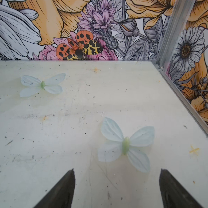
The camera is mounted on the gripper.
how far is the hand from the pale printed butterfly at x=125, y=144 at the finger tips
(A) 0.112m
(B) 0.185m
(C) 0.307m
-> (A) 0.112m
